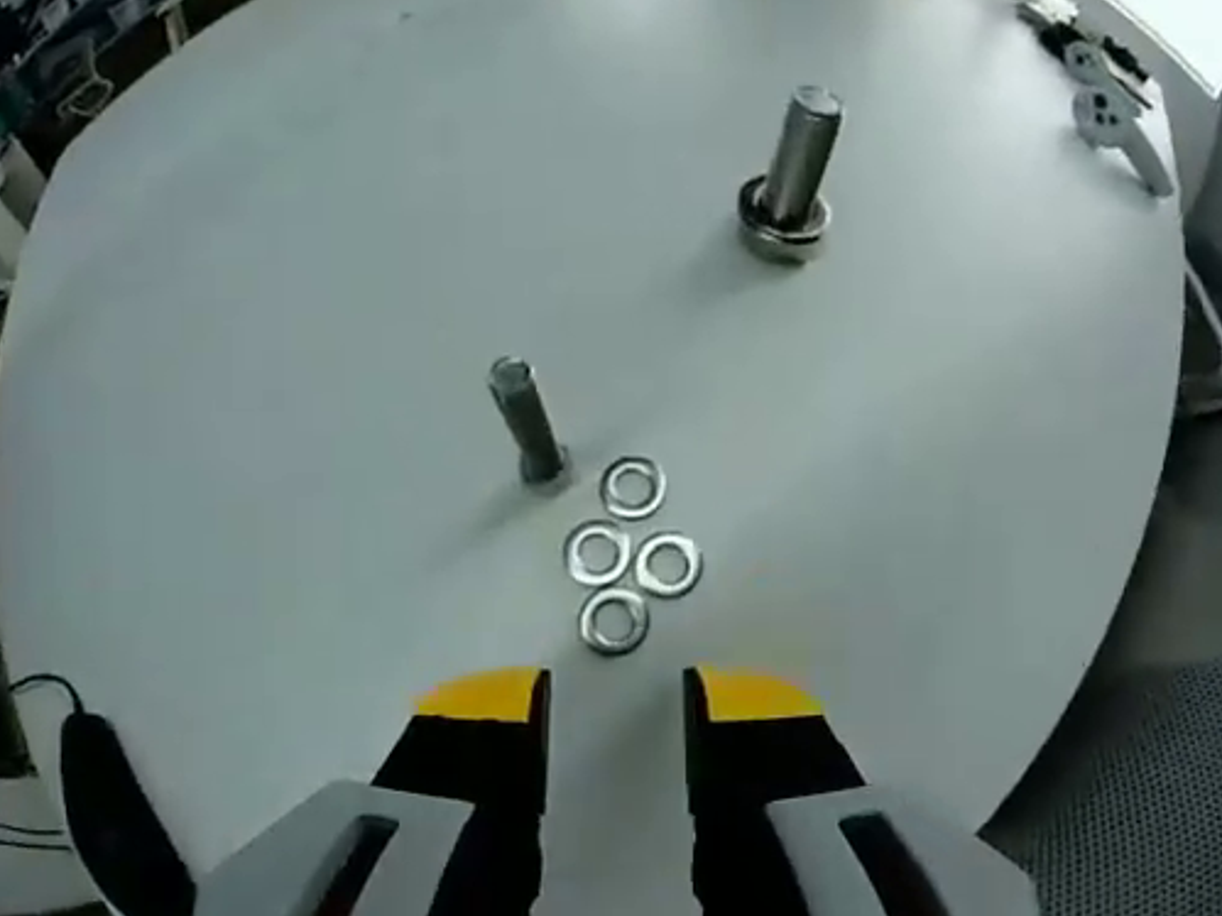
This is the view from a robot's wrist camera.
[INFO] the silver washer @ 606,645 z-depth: 5 inches
